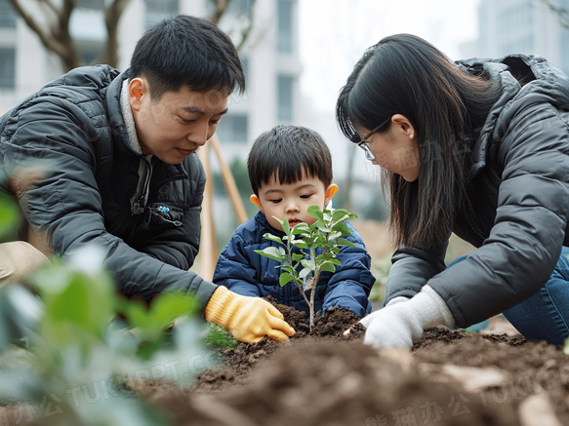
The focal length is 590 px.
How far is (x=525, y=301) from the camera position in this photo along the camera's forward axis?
1.98 metres

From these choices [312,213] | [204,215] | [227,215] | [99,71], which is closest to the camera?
[312,213]

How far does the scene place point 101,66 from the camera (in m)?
2.49

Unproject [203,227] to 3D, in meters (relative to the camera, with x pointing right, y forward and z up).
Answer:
(-0.60, 4.42, -0.11)

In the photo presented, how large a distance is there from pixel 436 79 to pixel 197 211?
142 cm

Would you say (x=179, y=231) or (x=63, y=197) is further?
(x=179, y=231)

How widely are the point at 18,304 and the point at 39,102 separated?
1.61 metres

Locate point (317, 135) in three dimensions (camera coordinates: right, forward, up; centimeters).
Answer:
(15, 267, 35)

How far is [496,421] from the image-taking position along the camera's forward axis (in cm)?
69

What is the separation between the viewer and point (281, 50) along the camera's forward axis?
15.9 metres

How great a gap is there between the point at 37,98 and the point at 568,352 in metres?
1.84

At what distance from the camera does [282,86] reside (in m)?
16.1

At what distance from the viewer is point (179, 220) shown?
2.59 metres

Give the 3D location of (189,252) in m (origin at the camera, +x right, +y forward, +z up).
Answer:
(-0.43, 2.71, -0.18)

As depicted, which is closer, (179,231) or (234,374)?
(234,374)

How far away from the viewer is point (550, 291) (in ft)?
6.21

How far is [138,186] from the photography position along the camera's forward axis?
2.32 meters

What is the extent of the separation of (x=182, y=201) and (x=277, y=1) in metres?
14.0

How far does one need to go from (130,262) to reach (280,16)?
1507cm

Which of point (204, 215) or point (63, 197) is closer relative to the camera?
point (63, 197)

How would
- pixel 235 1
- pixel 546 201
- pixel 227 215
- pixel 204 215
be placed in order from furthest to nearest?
pixel 235 1 > pixel 227 215 > pixel 204 215 > pixel 546 201

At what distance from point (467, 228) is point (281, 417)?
162cm

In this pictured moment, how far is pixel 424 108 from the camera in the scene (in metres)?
1.78
